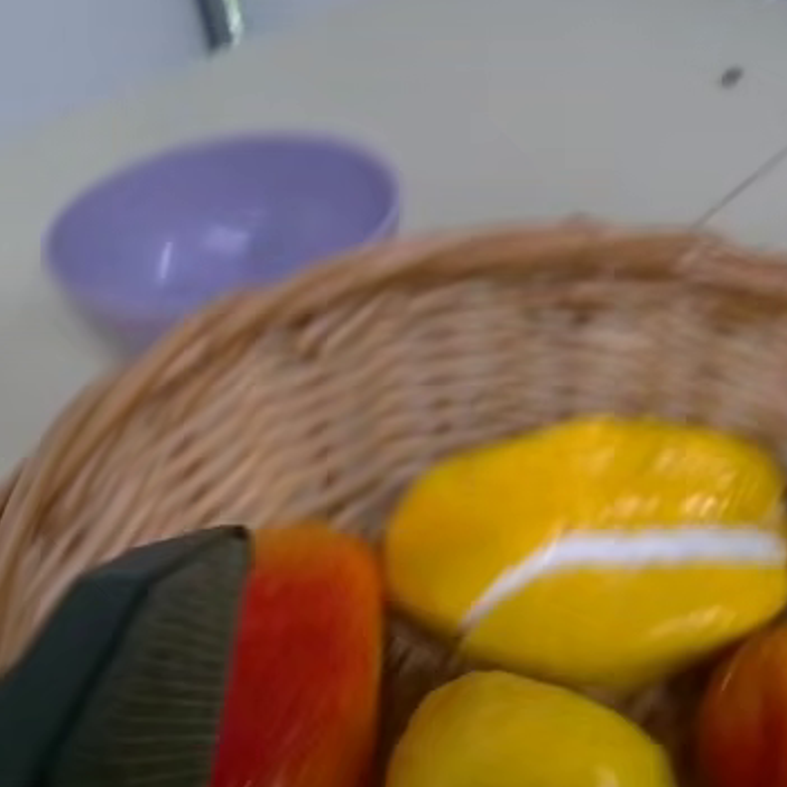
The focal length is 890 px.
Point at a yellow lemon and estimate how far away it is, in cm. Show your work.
Location: (593, 550)
Endpoints: (579, 420), (598, 684)
Size in the image = sqrt((598 - 579)**2 + (684 - 420)**2) = 265 px
Physical size ~ 5.9 cm
Distance = focal length * physical size / size in the image = 890 * 5.9 / 265 = 19.8 cm
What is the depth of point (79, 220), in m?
0.353
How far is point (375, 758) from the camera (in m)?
0.186
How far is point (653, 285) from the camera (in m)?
0.199
